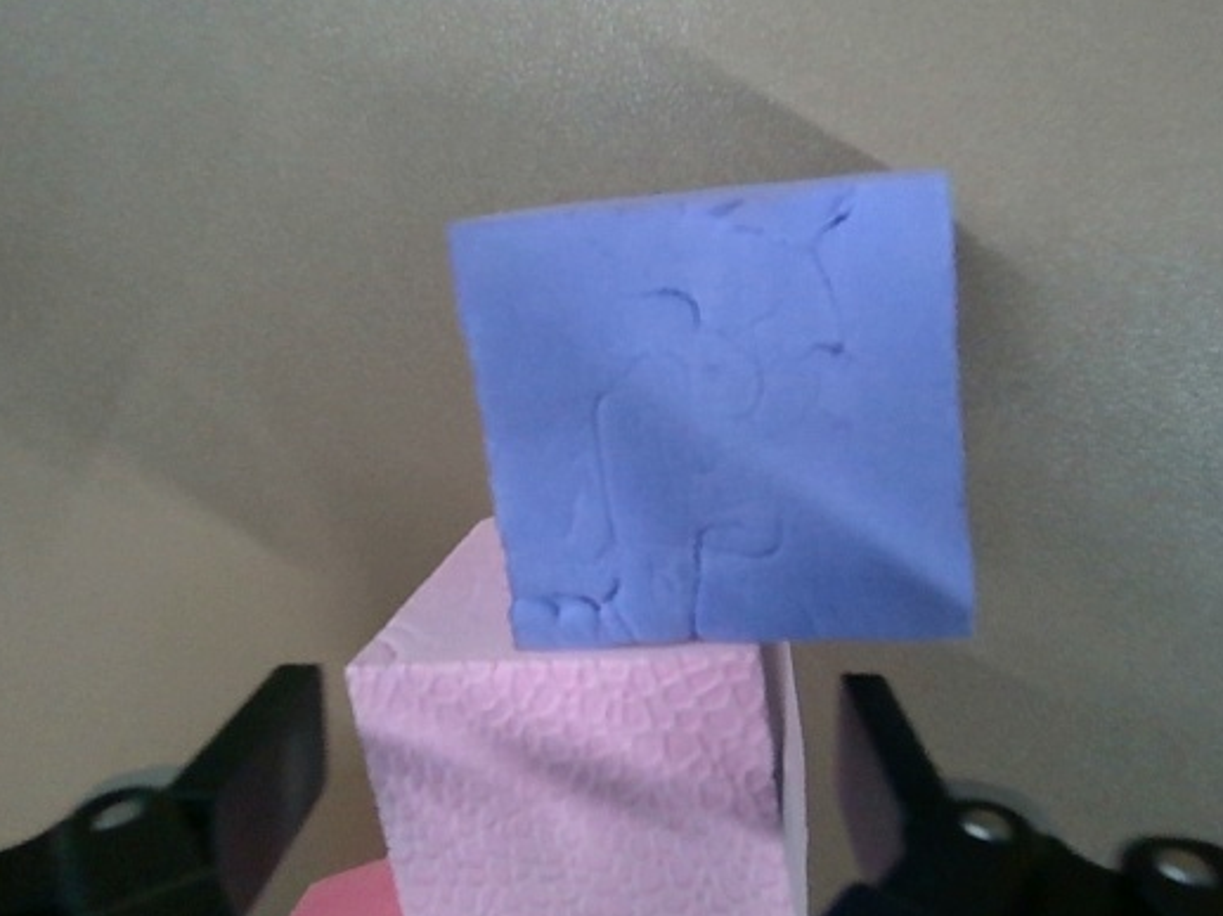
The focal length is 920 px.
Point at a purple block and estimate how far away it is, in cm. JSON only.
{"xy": [717, 372], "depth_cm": 11.4}
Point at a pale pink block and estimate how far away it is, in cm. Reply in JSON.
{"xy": [566, 791], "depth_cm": 12.9}
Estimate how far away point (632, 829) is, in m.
0.129
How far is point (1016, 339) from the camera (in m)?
0.165
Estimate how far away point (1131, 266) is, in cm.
15.9
